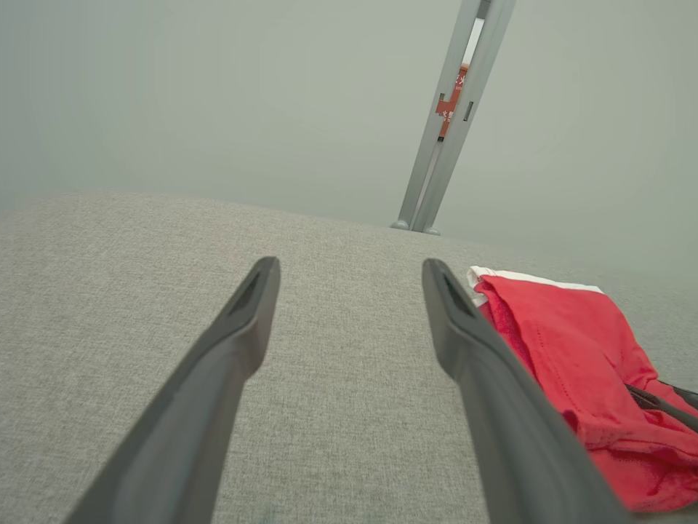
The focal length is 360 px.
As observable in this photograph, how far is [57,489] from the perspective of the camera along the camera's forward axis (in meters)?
0.154

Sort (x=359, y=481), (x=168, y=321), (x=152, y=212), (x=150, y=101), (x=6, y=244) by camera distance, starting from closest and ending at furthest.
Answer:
1. (x=359, y=481)
2. (x=168, y=321)
3. (x=6, y=244)
4. (x=152, y=212)
5. (x=150, y=101)

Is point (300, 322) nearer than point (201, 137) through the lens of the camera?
Yes

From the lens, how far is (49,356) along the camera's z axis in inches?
8.05

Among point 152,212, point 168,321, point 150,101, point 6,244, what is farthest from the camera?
point 150,101

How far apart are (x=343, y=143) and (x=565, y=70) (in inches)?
15.99

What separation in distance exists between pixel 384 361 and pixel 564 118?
64.0cm

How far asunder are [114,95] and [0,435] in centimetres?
63.3

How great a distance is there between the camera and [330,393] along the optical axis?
22.3 cm

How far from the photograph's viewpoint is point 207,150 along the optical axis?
2.180 feet

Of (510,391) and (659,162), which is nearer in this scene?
(510,391)

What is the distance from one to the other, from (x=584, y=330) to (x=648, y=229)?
2.354 ft

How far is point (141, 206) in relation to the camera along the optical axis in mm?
375

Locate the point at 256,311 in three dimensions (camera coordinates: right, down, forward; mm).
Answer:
(-22, 12, 83)

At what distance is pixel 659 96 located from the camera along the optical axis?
0.625 meters

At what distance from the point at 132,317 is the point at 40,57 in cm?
63.5

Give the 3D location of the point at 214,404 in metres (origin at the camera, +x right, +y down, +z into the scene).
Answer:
(-0.025, 0.026, 0.065)

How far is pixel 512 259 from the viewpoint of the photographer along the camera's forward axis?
43.9 centimetres

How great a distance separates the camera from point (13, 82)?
58.0 centimetres

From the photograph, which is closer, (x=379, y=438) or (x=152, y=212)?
(x=379, y=438)

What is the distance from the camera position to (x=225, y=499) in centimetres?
16.6

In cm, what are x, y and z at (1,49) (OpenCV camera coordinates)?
(-59.9, -36.7, 54.9)

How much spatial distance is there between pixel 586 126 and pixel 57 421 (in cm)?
83.6
